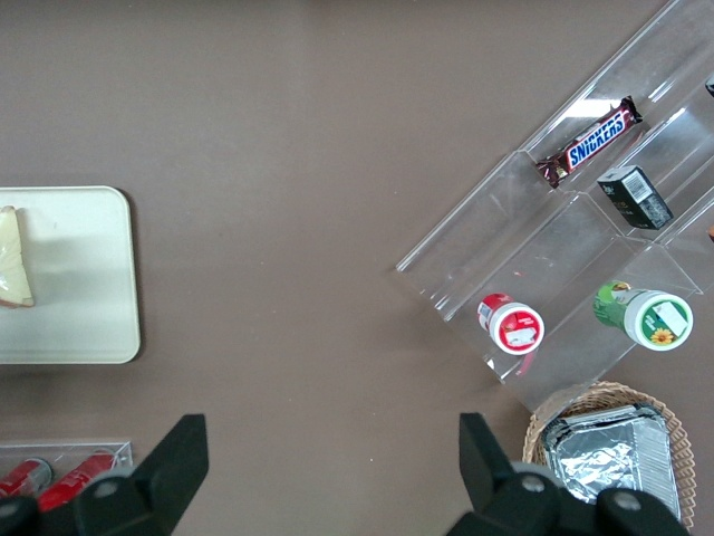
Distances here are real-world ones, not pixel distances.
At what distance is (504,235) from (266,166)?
0.333m

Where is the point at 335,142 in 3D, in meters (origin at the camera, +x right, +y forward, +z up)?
(-0.038, 0.586, 0.162)

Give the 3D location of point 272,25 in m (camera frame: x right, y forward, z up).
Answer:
(-0.117, 0.570, 0.307)

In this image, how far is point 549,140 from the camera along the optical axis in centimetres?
57.4

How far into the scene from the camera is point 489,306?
1.557 feet

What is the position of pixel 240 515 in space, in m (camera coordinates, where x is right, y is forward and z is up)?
(-0.184, 0.666, -0.375)

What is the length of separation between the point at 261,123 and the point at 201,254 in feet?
0.642

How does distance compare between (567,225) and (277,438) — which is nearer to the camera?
(567,225)

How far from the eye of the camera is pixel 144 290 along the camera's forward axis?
62.2 centimetres

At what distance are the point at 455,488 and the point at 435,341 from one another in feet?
0.794

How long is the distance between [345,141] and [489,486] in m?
0.528

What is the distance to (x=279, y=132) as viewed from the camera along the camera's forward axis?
587mm

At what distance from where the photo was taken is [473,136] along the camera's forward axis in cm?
58.0

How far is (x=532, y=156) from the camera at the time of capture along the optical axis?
576 mm

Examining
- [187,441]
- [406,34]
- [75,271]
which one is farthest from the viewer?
[75,271]

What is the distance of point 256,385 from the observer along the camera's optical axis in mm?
635

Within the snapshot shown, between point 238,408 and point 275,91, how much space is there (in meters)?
0.443

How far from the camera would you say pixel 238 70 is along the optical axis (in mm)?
578

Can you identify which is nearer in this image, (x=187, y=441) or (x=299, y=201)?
(x=187, y=441)

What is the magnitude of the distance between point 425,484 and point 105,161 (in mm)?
638

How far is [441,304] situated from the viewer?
0.609 meters

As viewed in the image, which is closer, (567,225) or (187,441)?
(187,441)

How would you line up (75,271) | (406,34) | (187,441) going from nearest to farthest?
1. (187,441)
2. (406,34)
3. (75,271)
